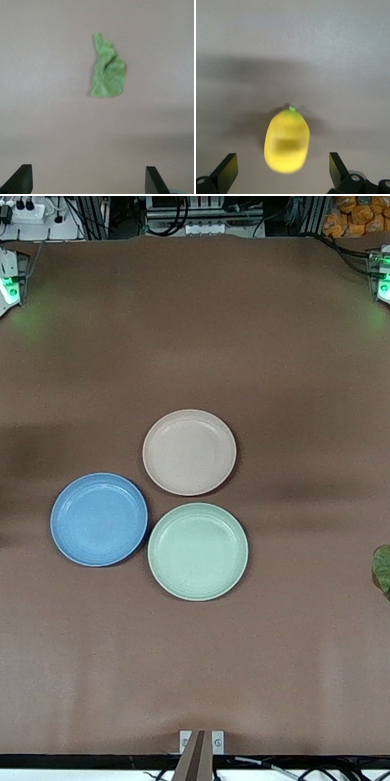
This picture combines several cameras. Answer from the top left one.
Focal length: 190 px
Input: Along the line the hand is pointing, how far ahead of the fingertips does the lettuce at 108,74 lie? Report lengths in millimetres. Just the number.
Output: 297
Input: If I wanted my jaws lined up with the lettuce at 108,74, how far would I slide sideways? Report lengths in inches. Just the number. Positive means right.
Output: +1.1
